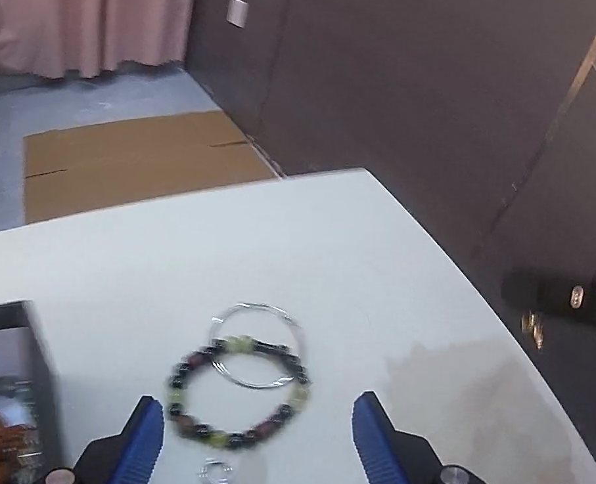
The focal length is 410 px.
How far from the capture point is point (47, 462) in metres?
0.094

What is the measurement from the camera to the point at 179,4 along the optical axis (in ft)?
4.381

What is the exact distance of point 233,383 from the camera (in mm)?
187

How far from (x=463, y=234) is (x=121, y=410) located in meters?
0.651

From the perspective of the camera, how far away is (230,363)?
19.4cm

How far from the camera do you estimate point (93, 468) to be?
0.068 meters

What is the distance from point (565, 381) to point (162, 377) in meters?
0.631

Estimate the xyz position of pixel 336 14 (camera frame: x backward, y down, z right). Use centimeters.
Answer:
(-82.2, -52.7, 9.9)

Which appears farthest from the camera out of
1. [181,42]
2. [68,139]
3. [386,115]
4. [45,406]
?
[181,42]

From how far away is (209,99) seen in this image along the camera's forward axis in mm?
1436

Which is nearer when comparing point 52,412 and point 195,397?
point 52,412

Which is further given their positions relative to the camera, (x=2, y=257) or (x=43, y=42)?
(x=43, y=42)

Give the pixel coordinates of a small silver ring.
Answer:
(215,473)

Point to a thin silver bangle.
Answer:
(257, 385)

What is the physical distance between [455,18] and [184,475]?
74.2 centimetres

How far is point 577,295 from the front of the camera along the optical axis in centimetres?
12.9

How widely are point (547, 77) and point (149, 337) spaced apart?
619mm

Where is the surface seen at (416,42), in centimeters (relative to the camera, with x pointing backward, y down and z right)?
(-67.3, -38.0, 22.8)

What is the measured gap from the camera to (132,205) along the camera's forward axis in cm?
25.9
